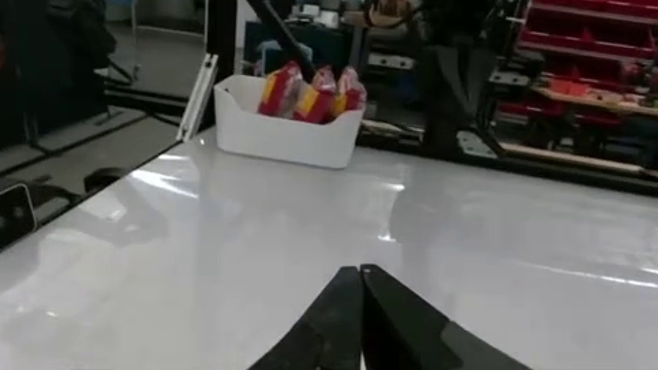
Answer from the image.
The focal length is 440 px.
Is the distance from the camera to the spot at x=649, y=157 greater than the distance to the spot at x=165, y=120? yes
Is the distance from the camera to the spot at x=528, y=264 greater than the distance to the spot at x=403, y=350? yes
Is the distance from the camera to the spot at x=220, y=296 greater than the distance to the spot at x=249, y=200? no
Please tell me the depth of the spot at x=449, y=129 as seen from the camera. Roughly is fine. Depth: 679 mm.
